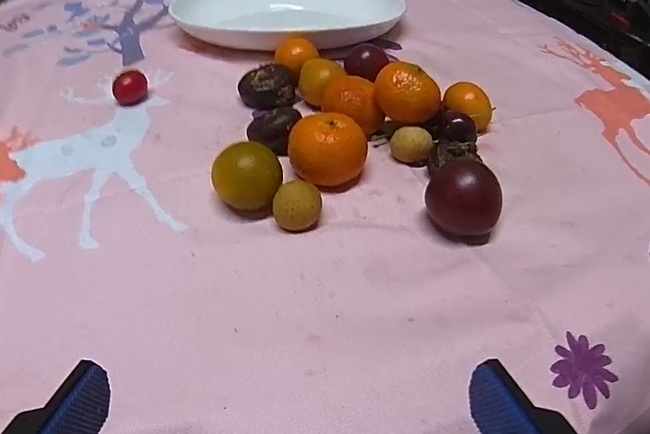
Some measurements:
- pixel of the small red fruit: x=130, y=87
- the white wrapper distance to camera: not in frame
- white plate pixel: x=288, y=9
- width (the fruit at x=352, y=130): 44 mm
